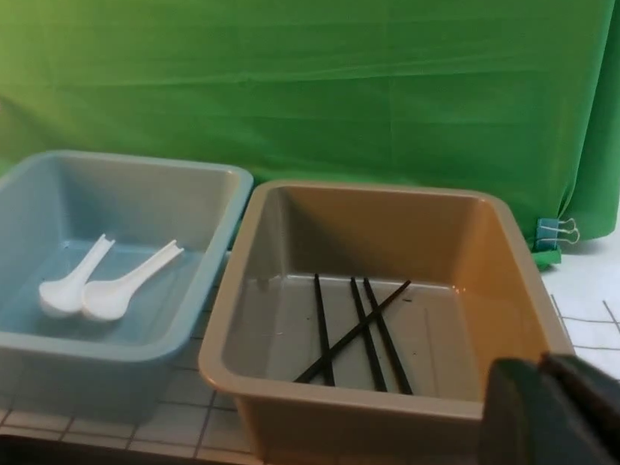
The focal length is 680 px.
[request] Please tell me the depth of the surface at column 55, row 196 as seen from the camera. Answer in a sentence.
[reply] From where the picture was taken, the surface at column 55, row 196 is about 67.0 centimetres away.
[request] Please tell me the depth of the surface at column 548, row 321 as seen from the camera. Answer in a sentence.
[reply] From where the picture was taken, the surface at column 548, row 321 is about 45.8 centimetres away.
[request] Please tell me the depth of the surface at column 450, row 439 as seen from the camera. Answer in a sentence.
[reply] From where the picture was taken, the surface at column 450, row 439 is about 40.5 centimetres away.
